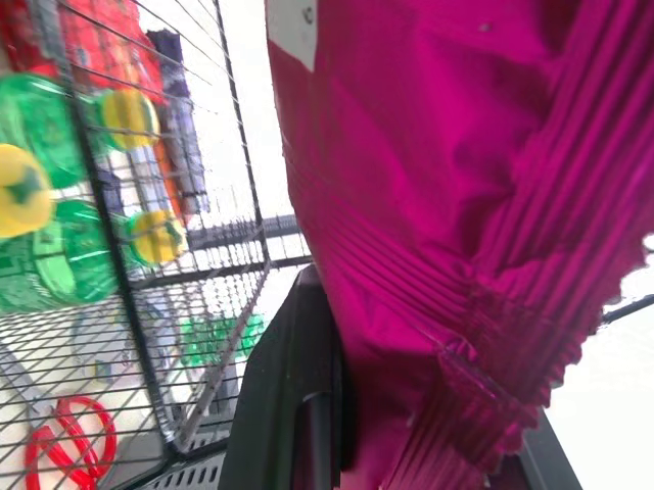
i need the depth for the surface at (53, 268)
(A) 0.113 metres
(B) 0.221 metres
B
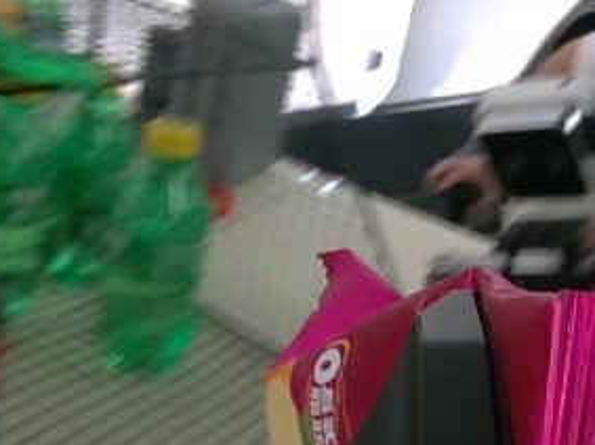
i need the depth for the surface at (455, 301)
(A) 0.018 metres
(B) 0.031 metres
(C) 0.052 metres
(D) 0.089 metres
D
